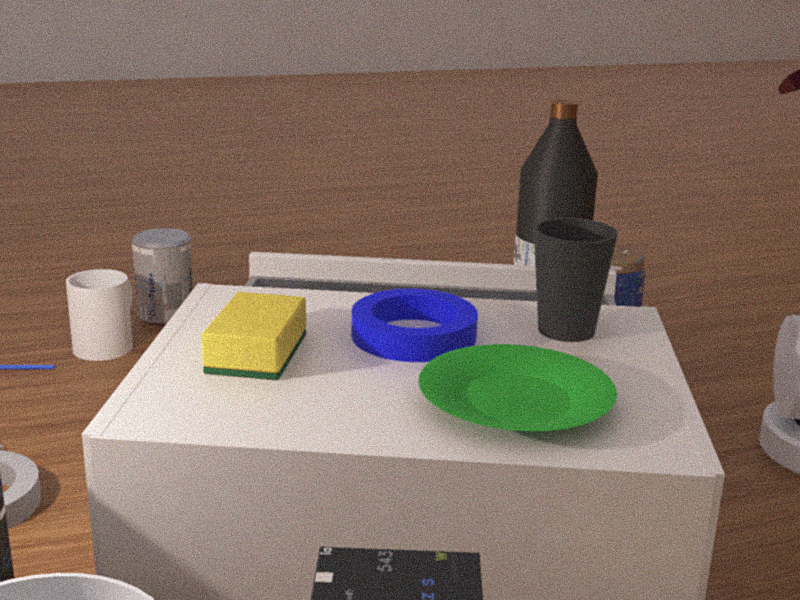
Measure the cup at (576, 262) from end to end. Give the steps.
Actual size: about 11.2 cm
Edges: (576, 218), (576, 341)
Apparent size = 341 - 218 = 123 px
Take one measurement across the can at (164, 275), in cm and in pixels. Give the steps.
Actual size: about 7.1 cm
Edges: (135, 277), (192, 274)
Apparent size = sqrt((192 - 135)^2 + (277 - 274)^2) = 57 px
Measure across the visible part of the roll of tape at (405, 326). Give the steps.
Actual size: about 10.6 cm
Edges: (351, 326), (476, 326)
Apparent size = 476 - 351 = 125 px
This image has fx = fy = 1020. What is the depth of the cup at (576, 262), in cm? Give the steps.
Depth = focal length * actual size / apparent size = 1020 * 11.2 / 123 = 92.9 cm
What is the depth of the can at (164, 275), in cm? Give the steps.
Depth = focal length * actual size / apparent size = 1020 * 7.1 / 57 = 127.1 cm
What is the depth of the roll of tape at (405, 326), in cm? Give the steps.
Depth = focal length * actual size / apparent size = 1020 * 10.6 / 125 = 86.5 cm
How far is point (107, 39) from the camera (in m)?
3.010
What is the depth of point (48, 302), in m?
1.378
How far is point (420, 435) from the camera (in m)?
0.732
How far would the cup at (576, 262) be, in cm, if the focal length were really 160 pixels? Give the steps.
Depth = focal length * actual size / apparent size = 160 * 11.2 / 123 = 14.6 cm
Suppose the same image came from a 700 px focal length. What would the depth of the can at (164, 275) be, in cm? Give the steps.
Depth = focal length * actual size / apparent size = 700 * 7.1 / 57 = 87.2 cm
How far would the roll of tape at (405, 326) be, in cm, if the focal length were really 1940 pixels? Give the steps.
Depth = focal length * actual size / apparent size = 1940 * 10.6 / 125 = 164.5 cm
